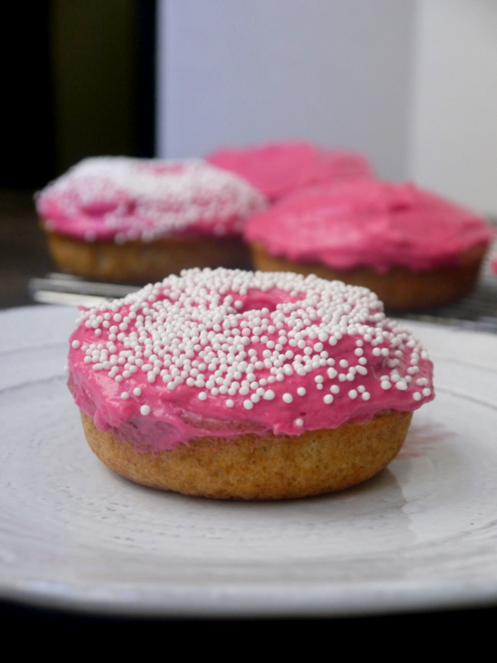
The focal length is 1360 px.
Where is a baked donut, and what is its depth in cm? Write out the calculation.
Location: (247, 383)
Edge pixels: (70, 380), (431, 388)
Size in pixels = √((431 − 70)² + (388 − 380)²) = 361 px
Physical size ≈ 8.1 cm
Depth = focal length × physical size / size in pixels = 1360 × 8.1 / 361 = 30.5 cm
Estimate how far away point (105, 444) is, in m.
0.314
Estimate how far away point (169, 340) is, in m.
0.308
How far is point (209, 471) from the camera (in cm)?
30.2
